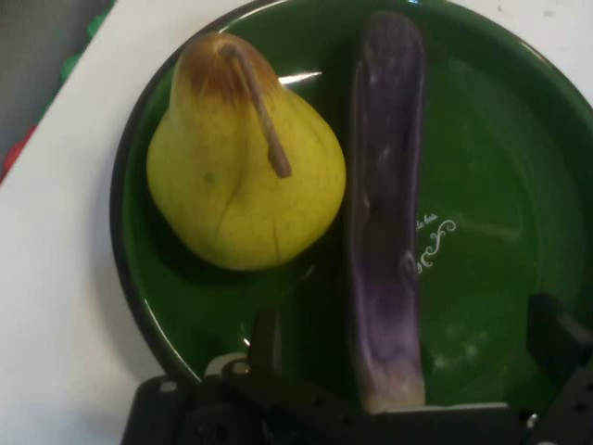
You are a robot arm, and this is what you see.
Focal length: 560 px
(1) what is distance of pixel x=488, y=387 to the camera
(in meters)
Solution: ~0.232 m.
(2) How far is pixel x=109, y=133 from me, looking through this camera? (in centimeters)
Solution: ~26.1 cm.
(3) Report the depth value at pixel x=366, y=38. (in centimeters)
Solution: ~25.2 cm.
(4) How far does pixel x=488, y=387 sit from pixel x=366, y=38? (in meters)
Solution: ~0.159 m.
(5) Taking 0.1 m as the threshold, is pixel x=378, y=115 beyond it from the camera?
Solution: Yes.
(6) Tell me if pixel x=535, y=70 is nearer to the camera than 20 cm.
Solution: No.
